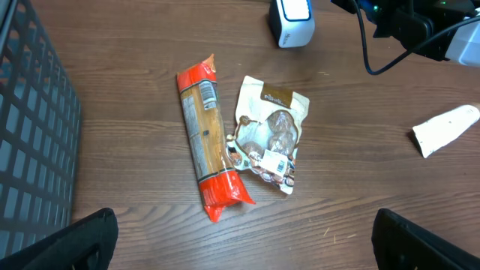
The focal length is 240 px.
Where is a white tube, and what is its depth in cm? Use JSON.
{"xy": [445, 127], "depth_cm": 55.6}
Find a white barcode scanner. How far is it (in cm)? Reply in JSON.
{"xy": [290, 16], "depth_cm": 56.5}
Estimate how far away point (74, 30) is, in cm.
52.0
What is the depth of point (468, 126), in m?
0.577
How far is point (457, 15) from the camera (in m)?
0.279
